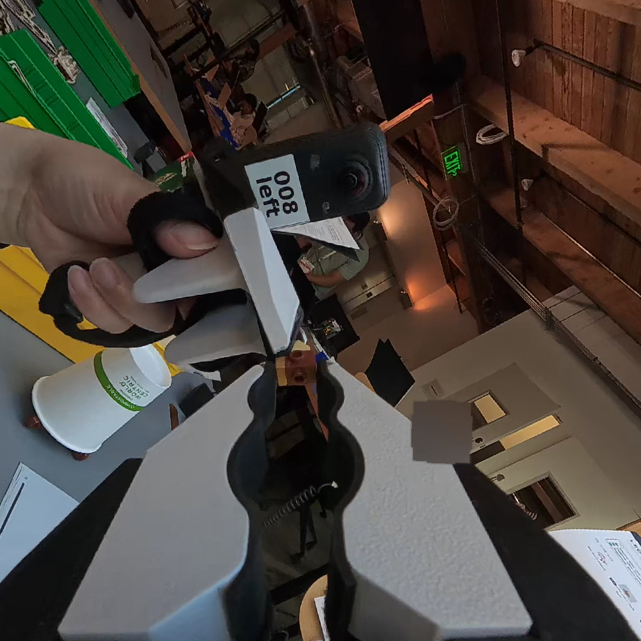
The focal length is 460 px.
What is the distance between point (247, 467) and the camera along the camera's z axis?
9.6 cm

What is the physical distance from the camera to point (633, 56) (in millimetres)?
3605

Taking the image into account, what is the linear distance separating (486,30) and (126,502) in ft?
19.640

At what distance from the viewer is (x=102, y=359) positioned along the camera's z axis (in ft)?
1.446

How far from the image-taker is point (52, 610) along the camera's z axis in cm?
5.8

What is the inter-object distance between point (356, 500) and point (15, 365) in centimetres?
50.4

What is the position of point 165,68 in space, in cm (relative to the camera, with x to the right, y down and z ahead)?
(-75.1, -114.2, 244.1)

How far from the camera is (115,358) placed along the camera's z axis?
437mm

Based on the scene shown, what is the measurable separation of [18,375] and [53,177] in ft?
1.048

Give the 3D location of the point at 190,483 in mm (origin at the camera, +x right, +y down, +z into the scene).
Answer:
(-25, 32, 83)

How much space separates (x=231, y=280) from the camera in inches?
6.99

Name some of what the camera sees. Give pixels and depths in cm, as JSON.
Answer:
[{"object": "tipped paper cup", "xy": [97, 397], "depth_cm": 43.1}]

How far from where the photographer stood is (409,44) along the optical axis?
17.224ft

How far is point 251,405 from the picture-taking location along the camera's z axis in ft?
0.360

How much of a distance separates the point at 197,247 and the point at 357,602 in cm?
15.9
